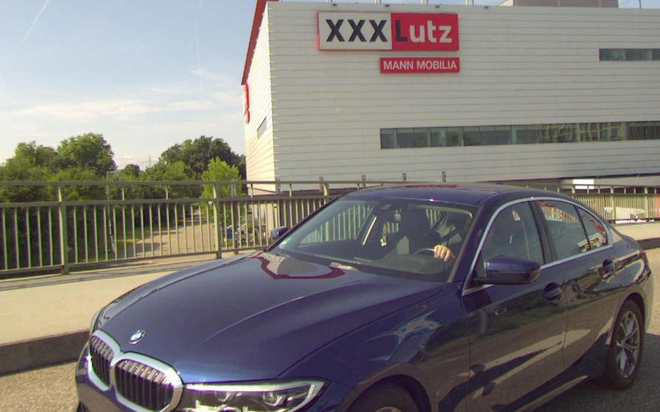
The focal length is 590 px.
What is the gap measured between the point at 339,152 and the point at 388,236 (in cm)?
6520

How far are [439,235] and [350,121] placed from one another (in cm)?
6611

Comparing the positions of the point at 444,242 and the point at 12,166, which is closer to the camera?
the point at 444,242

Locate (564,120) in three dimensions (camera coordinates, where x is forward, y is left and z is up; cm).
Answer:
(7891, -2986, 1071)

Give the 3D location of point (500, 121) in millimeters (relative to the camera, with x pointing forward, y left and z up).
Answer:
(76095, -21212, 10200)

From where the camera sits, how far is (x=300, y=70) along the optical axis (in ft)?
223

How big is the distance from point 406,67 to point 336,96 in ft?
30.8

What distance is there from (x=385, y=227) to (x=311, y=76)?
6539 centimetres

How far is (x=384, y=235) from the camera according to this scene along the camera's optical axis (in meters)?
4.94

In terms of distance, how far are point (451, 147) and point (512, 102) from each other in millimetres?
10031

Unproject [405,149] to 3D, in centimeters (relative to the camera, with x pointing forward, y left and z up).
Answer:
(7239, -903, 663)

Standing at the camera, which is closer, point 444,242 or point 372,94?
point 444,242

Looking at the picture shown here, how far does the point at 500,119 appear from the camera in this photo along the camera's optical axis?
76109 millimetres

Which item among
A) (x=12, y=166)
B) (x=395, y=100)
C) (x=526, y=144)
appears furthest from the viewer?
(x=526, y=144)

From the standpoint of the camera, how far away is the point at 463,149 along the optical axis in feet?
245

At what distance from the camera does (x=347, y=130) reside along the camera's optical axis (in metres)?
70.0

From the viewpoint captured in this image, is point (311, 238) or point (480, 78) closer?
point (311, 238)

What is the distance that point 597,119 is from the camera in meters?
80.1

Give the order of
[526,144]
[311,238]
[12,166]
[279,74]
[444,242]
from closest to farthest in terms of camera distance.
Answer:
[311,238]
[444,242]
[12,166]
[279,74]
[526,144]

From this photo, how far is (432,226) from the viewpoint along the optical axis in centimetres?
479

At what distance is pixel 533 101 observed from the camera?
7747cm

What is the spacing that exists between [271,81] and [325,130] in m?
8.31

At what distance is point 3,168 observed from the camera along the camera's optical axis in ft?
154
